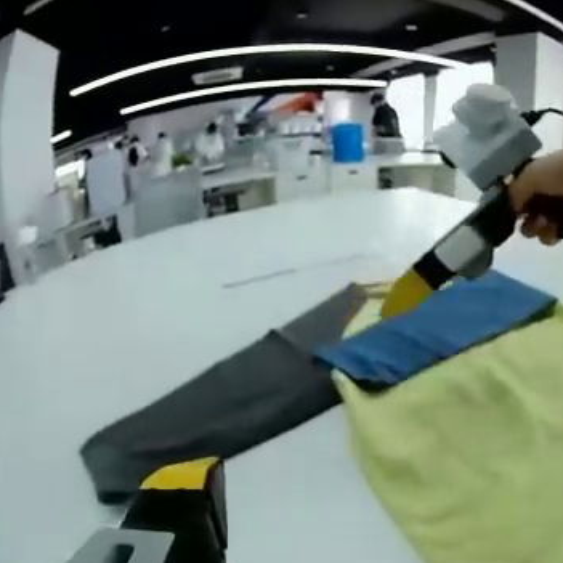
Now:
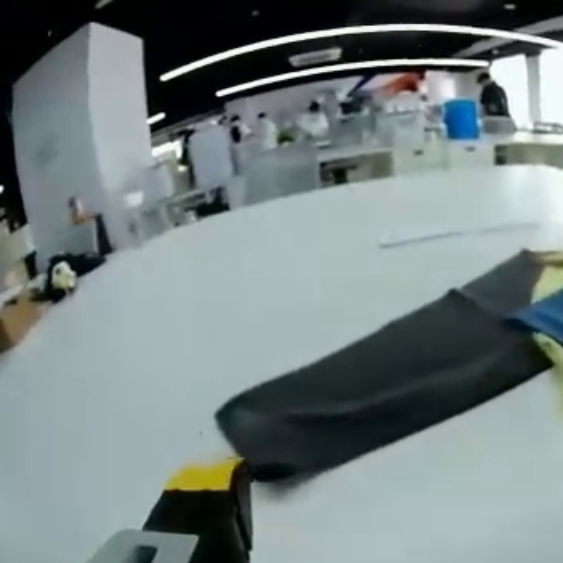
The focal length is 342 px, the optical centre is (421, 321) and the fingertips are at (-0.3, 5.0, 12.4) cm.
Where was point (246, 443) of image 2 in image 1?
[101, 475]
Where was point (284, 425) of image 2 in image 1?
[131, 458]
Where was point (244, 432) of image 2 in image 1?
[101, 465]
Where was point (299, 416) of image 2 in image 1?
[142, 449]
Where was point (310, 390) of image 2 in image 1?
[152, 426]
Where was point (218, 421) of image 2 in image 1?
[82, 456]
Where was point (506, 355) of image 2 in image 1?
[305, 391]
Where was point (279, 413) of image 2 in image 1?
[128, 447]
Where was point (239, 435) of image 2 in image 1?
[97, 469]
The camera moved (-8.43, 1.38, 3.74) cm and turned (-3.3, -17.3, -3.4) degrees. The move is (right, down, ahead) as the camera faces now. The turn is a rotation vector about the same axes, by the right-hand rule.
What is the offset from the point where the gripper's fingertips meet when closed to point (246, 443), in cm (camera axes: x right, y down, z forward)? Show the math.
Match in image 1: (101, 475)
Lens distortion: too large to triangulate
Estimated depth ≈ 19.4 cm
Right of the camera ≈ -11.6 cm
Down from the camera ≈ 8.1 cm
Offset = (right, down, depth) - fingertips = (-11.6, 8.1, 19.4) - (-0.3, 5.0, 12.4) = (-11.3, 3.1, 7.0) cm
Would closing now pinch that exact spot? no
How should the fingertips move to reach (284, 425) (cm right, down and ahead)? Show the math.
Match in image 1: (131, 458)
Lens distortion: too large to triangulate
Estimated depth ≈ 21.1 cm
Right of the camera ≈ -9.3 cm
Down from the camera ≈ 7.1 cm
Offset = (right, down, depth) - fingertips = (-9.3, 7.1, 21.1) - (-0.3, 5.0, 12.4) = (-9.0, 2.1, 8.7) cm
Would closing now pinch that exact spot? no
